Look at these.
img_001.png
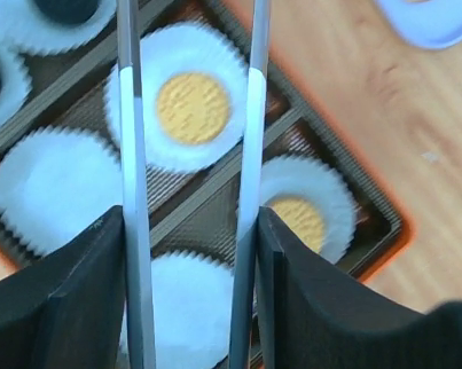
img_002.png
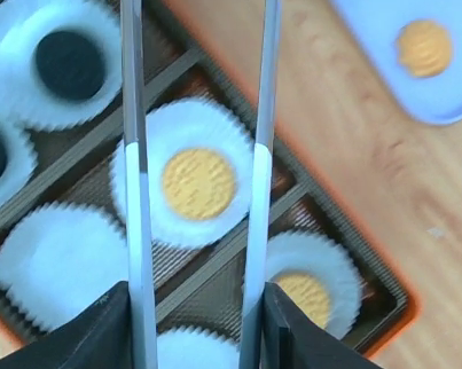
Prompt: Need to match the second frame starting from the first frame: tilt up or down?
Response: Up

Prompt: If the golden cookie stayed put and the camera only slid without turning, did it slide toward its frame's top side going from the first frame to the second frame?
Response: Yes

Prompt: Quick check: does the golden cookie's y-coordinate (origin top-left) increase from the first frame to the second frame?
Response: Yes

